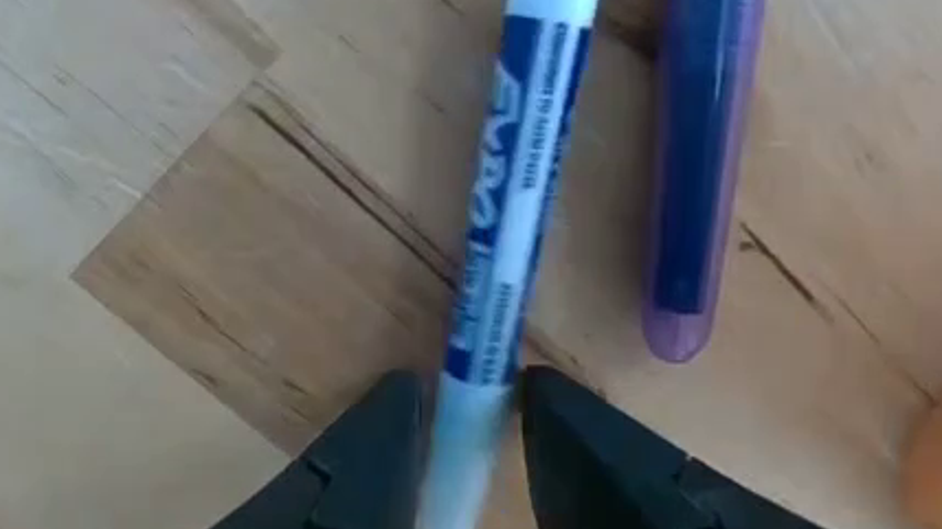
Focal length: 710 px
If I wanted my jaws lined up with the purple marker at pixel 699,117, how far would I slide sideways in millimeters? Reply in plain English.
Taken left-right from the claw, the purple marker at pixel 699,117 is located 27 mm right.
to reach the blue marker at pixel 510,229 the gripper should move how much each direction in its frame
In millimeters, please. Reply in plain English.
The three-part move needed to put the fingertips on the blue marker at pixel 510,229 is 2 mm right, 29 mm up and 8 mm back.
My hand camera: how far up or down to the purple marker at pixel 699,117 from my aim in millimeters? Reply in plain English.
For the arm to point straight at the purple marker at pixel 699,117, its up/down shift in the gripper's own frame is 42 mm up.
